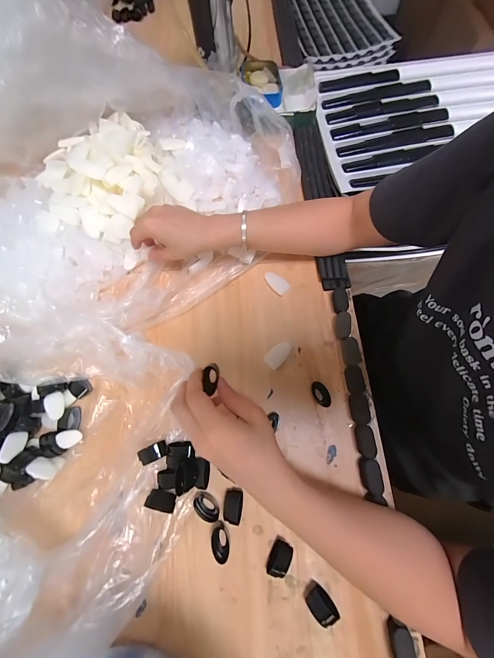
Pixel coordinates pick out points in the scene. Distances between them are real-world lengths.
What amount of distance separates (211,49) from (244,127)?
0.499 feet

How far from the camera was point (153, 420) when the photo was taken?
13.19 inches

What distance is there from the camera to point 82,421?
1.164 ft

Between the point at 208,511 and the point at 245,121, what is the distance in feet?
2.02

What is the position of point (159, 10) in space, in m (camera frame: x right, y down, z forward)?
(-0.226, -0.831, 0.615)

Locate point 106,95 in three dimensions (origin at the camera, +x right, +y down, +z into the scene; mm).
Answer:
(-235, -394, 409)

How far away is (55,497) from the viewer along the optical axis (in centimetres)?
33.3

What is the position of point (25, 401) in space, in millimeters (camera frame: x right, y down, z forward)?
(-294, 93, 354)

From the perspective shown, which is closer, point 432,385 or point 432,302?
point 432,302

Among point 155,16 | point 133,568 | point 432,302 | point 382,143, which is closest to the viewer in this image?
point 432,302

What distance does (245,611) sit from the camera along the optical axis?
0.974 feet

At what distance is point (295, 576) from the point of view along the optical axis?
300 mm

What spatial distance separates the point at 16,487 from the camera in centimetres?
32.4

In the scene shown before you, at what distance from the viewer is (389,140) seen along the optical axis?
0.49 metres

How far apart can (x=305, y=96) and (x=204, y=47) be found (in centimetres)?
20.8

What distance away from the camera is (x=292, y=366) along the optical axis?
1.183ft

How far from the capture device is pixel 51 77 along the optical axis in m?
0.38

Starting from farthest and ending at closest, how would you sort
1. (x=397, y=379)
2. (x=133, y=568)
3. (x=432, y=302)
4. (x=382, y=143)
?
(x=382, y=143) > (x=397, y=379) > (x=133, y=568) > (x=432, y=302)

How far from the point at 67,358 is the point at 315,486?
1.159ft

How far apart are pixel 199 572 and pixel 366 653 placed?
191 millimetres

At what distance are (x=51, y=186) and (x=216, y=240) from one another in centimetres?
28.4

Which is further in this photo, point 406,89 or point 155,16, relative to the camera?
point 155,16

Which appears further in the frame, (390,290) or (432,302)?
(390,290)
